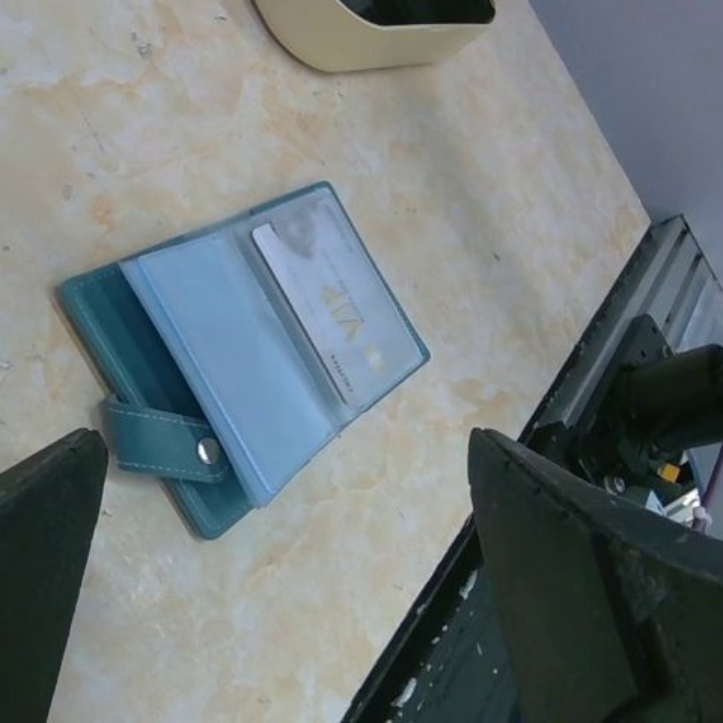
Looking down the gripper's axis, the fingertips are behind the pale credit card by 13.6 cm.
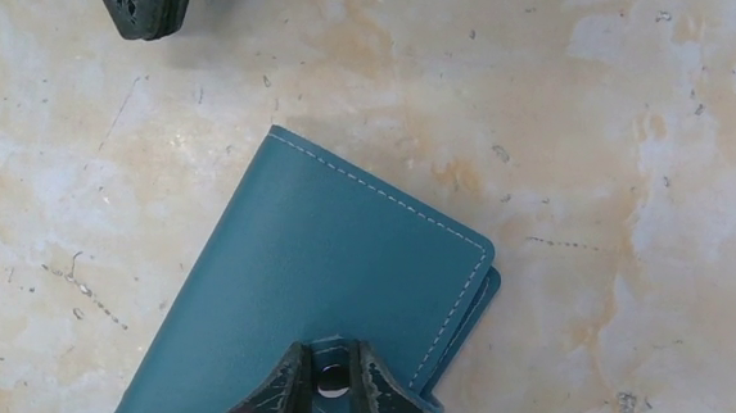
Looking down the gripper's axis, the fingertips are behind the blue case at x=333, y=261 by 1.6 cm.
